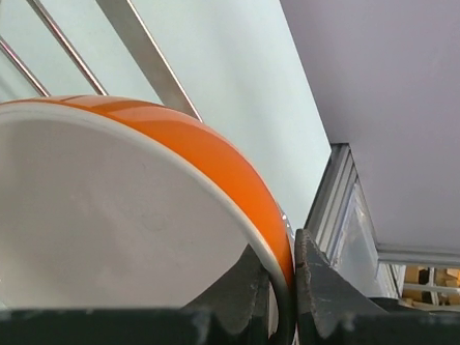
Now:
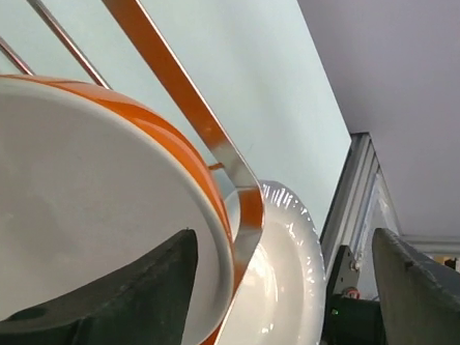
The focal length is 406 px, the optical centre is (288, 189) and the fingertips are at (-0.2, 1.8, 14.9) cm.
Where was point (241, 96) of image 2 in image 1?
[227, 100]
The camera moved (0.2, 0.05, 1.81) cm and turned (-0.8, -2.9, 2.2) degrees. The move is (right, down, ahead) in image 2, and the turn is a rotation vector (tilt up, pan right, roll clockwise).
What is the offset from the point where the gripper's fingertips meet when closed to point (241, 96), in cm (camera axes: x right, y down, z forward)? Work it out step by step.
In image 1: (227, 100)
Lens distortion: small
With the camera's turn undone = (227, 100) rotated by (0.8, 2.9, -2.2) degrees = (244, 97)
Disparity in x = 244 − 241 = 3 px, too small to triangulate
Depth ≈ 37.2 cm
Right of the camera = (x − centre x) × depth / focal length = (241 − 288) × 37.2 / 406 = -4.3 cm
Down from the camera = (y − centre y) × depth / focal length = (96 − 189) × 37.2 / 406 = -8.5 cm
From the fingertips = (right, down, depth) − fingertips = (-4.3, -8.5, 37.2) − (-0.2, 1.8, 14.9) = (-4.1, -10.3, 22.3) cm
Would the fingertips close on that exact spot? no
